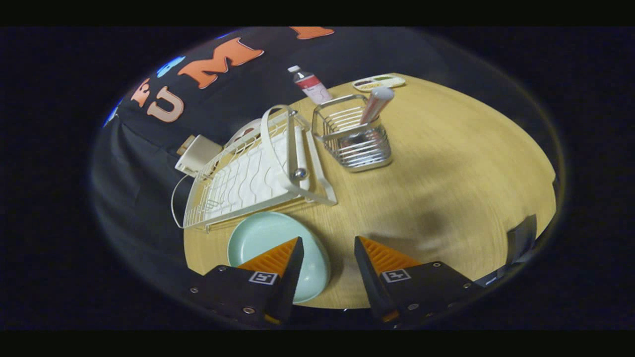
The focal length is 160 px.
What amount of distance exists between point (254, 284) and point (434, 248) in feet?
0.617

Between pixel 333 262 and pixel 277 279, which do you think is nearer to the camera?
pixel 277 279

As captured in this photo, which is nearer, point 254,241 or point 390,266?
point 390,266

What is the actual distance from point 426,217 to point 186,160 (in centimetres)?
72.1

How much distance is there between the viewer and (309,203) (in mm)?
265

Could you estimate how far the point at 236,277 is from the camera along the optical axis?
0.231 feet

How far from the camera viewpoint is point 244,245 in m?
0.251

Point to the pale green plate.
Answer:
(270, 238)

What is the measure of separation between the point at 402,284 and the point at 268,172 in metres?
0.332

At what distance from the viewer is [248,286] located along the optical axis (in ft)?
0.213

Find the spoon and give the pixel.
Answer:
[376, 103]

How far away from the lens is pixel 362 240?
5.08 inches

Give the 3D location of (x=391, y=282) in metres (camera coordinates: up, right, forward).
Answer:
(-0.050, 0.039, 0.066)

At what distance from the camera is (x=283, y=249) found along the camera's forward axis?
0.118 meters

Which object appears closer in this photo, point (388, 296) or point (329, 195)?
point (388, 296)

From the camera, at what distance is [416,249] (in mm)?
152

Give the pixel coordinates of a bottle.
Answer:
(310, 84)

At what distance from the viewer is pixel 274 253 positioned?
110mm

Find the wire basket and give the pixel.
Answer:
(355, 136)

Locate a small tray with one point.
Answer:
(379,82)

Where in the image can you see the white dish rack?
(258, 168)

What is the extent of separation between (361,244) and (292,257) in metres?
0.057

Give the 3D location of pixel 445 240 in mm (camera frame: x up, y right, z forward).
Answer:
(-62, 154, 135)
